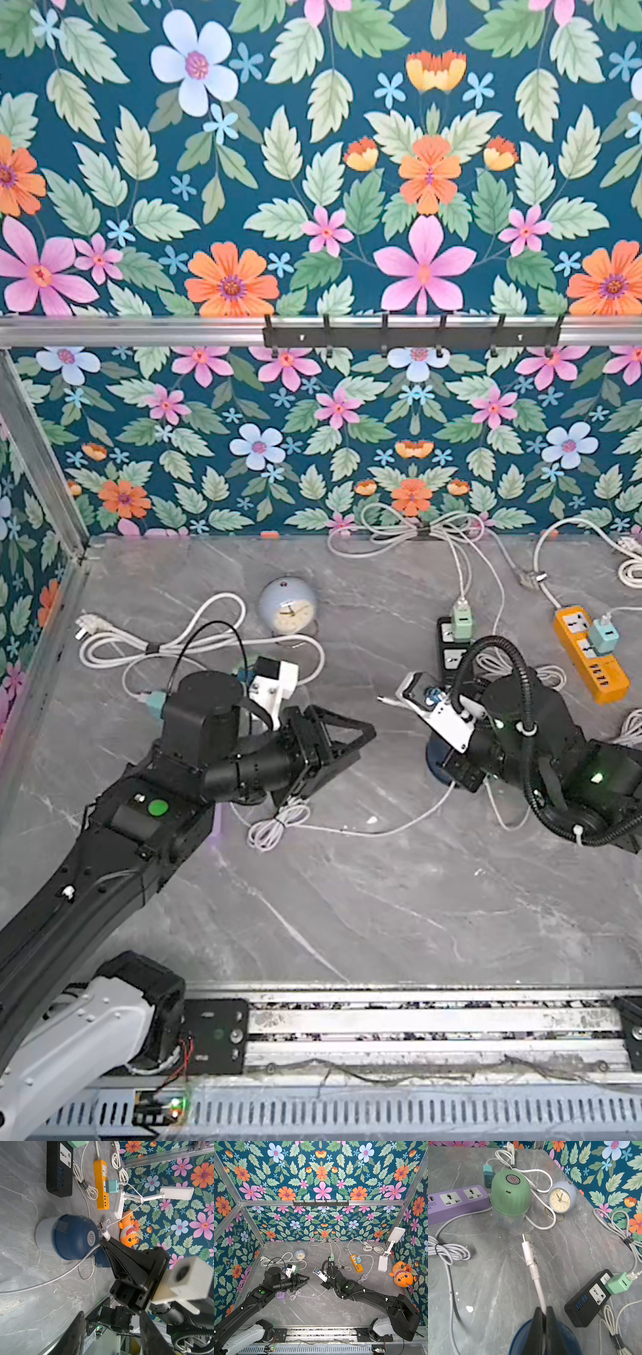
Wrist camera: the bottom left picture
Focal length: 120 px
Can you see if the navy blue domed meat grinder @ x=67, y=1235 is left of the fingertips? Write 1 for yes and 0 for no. 1
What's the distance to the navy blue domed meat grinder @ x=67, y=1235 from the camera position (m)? 0.209 m.
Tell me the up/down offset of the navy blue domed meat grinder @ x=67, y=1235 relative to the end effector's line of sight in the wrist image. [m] Up by 0.014 m.
